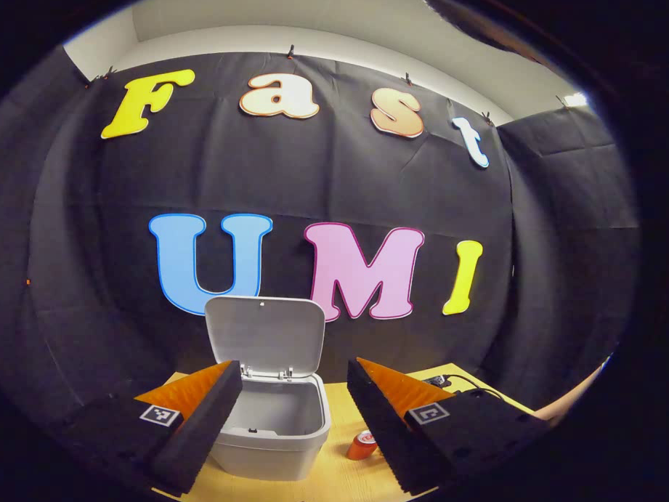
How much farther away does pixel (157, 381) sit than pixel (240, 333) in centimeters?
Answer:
About 18.8 centimeters.
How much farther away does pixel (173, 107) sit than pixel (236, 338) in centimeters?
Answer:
About 9.9 centimeters.
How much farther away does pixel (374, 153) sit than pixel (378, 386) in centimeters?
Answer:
About 52.8 centimeters.
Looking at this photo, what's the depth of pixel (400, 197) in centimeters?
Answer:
About 65.3 centimeters.
